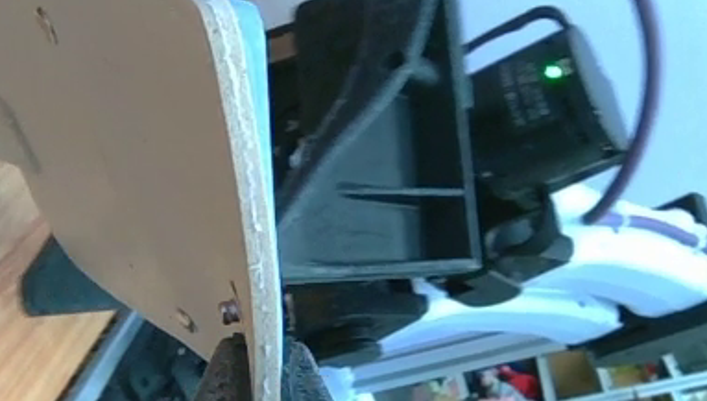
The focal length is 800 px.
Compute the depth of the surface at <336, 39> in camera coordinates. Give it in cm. 28
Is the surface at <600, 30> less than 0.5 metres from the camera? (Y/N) N
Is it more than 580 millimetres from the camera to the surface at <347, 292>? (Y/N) N
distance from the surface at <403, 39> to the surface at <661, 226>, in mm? 332
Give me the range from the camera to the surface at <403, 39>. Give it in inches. 10
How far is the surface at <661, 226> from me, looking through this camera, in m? 0.52
